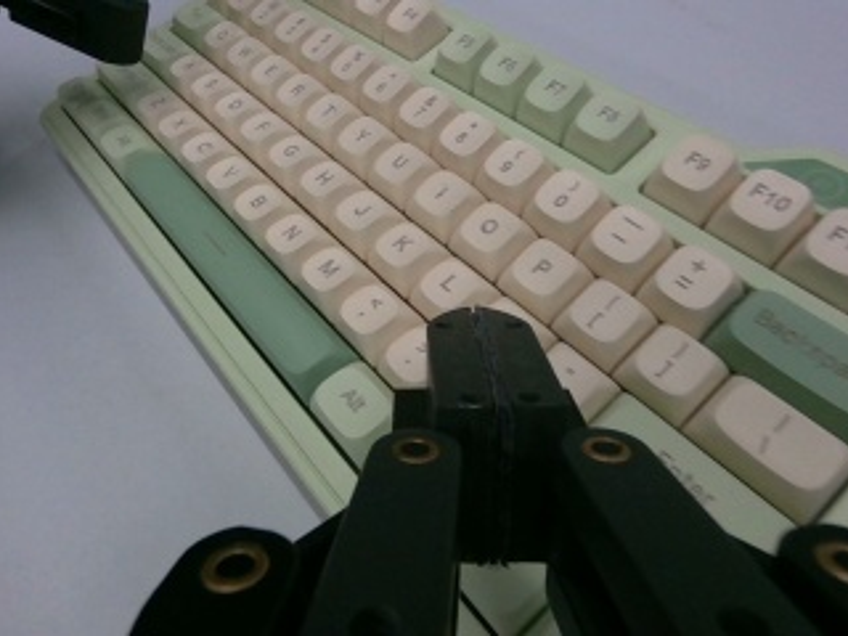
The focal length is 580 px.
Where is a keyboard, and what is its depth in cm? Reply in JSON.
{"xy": [356, 168], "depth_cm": 17.8}
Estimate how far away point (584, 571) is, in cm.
6.4
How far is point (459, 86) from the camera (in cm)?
18.6
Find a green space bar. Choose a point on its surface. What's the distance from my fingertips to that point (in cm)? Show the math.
Where the fingertips would meet: pixel (468, 351), depth ~ 11.2 cm
Green space bar: pixel (306, 351), depth ~ 14.5 cm
Forward = object depth - fingertip depth = 14.5 - 11.2 = 3.3 cm
Right of the fingertips ~ -3.8 cm
Down from the fingertips ~ 0.2 cm
Distance = sqrt(forward**2 + right**2 + down**2) = sqrt(3.3**2 + (-3.8)**2 + 0.2**2) = 5.0 cm
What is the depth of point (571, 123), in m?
0.163
